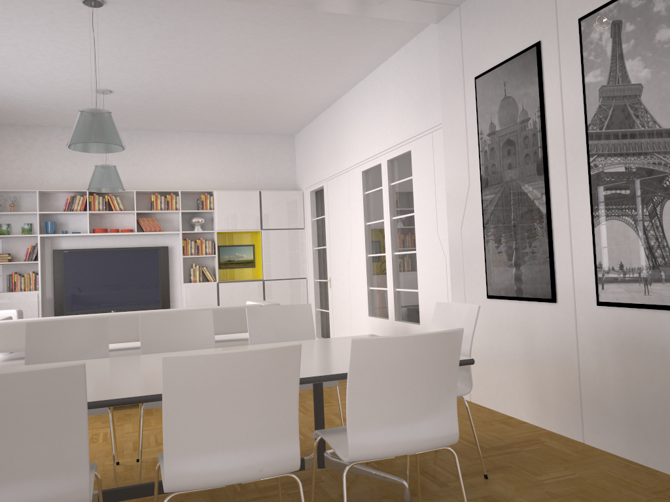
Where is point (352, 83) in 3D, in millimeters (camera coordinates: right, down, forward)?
(229, -1983, 7391)

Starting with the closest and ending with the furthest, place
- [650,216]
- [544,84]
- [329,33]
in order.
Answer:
[650,216], [544,84], [329,33]

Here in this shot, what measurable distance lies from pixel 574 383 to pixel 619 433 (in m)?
0.41

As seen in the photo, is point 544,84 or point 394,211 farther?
point 394,211

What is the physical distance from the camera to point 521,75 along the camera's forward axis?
4.12 m

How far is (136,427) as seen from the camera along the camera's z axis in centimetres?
451

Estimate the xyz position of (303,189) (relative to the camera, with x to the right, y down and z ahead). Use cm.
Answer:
(-52, -83, 976)

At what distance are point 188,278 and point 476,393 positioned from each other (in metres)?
5.81

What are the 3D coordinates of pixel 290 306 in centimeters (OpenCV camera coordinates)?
(-32, 49, 416)

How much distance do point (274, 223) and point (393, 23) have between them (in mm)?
4661

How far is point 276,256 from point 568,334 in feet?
20.7

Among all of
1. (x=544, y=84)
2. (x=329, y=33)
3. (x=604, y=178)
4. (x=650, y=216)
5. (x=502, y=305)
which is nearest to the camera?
(x=650, y=216)

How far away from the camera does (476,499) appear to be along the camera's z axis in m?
2.88

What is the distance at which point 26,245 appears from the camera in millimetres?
8594

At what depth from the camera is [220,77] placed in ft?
22.8

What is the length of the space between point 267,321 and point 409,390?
199 centimetres

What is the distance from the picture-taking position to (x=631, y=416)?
331cm

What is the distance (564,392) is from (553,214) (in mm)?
1176

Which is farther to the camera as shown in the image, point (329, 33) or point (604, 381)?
point (329, 33)

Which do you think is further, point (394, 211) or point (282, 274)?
point (282, 274)

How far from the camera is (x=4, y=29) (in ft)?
17.5

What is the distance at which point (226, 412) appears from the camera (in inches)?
77.8

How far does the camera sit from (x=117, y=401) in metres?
2.21
